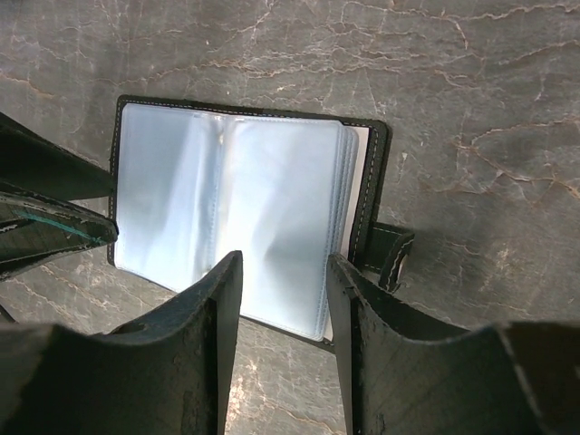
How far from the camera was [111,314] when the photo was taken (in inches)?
9.14

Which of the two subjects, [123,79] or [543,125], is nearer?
[543,125]

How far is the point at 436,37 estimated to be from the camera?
0.442ft

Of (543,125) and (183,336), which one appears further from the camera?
(543,125)

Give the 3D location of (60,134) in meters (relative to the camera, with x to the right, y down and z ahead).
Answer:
(-0.155, -0.057, 0.239)

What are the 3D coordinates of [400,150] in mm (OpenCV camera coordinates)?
(45, -28, 144)

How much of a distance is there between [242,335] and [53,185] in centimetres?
13.1

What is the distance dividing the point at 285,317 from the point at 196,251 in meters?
0.058

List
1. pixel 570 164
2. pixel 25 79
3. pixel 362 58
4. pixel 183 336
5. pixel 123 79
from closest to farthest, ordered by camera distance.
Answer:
pixel 183 336, pixel 570 164, pixel 362 58, pixel 123 79, pixel 25 79

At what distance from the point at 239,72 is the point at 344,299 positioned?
0.416ft

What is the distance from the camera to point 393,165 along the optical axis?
5.74 inches

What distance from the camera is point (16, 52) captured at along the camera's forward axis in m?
0.252

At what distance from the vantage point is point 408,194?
0.473 ft

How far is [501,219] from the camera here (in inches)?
5.14

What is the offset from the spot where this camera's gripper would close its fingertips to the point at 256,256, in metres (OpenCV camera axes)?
(-0.013, 0.001, 0.020)

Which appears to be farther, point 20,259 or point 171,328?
point 20,259

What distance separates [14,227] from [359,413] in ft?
0.507

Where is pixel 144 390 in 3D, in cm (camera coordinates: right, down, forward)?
(-2.1, 2.6, 5.3)

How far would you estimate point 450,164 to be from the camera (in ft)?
0.448

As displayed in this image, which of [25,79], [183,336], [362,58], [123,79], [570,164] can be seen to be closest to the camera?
[183,336]

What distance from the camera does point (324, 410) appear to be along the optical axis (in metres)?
0.170

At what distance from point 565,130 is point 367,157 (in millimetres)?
67

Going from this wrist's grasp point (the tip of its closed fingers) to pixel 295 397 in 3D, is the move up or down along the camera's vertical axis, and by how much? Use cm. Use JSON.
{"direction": "down", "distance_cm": 7.1}

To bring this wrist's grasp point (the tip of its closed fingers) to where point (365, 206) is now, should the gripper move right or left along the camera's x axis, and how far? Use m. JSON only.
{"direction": "right", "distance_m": 0.034}

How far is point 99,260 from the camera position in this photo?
0.764 ft

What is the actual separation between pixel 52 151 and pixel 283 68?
0.415 ft

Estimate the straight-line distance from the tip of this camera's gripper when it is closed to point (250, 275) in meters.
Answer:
0.029
